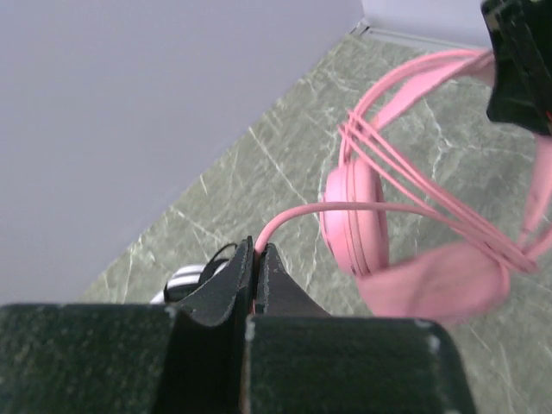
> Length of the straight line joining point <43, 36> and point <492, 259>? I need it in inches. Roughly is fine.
23 in
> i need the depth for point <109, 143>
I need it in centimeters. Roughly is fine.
59 cm
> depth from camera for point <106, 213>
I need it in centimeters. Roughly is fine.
65 cm
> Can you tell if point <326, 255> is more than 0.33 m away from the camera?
yes
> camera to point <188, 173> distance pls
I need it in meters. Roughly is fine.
0.72 m
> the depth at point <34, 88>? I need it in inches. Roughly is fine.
19 in
